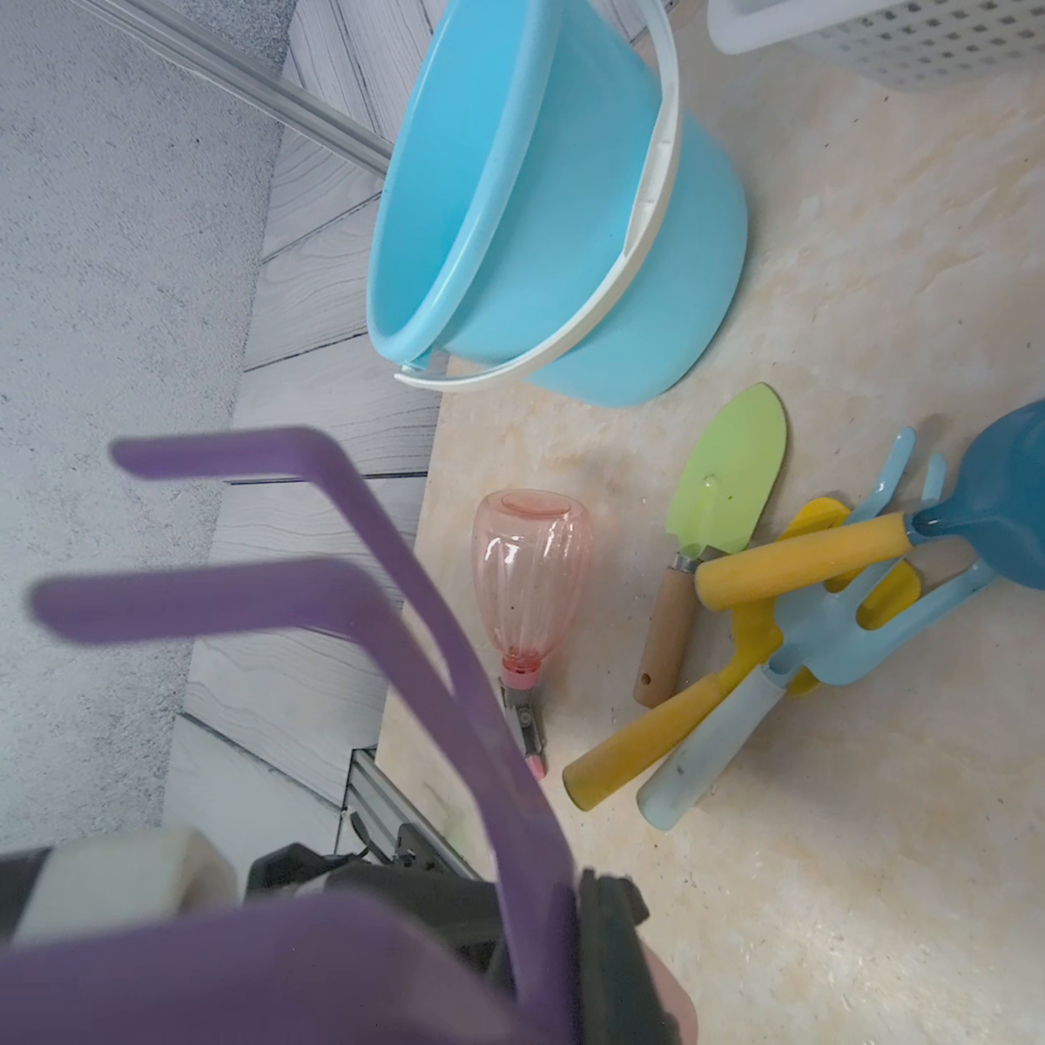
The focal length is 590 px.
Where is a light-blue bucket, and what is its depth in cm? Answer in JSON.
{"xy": [530, 132], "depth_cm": 22.9}
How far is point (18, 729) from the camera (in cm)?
59.3
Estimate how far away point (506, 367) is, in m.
0.306
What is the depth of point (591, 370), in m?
0.325
